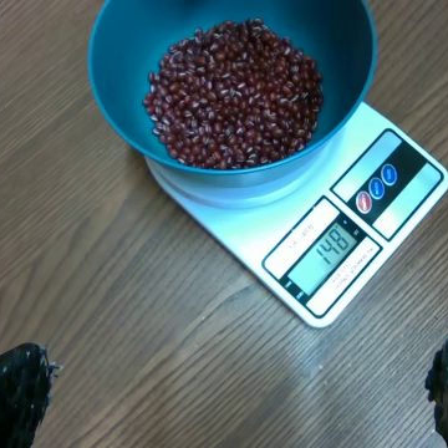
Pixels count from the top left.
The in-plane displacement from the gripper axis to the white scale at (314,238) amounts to 4.8 cm to the right and 5.9 cm down.
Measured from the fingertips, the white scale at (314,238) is 19.3 cm away.
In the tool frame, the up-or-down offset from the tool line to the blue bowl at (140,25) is 7.4 cm up.
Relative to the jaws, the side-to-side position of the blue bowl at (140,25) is 7.1 cm to the left.
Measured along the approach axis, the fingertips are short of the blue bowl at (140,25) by 23.3 cm.
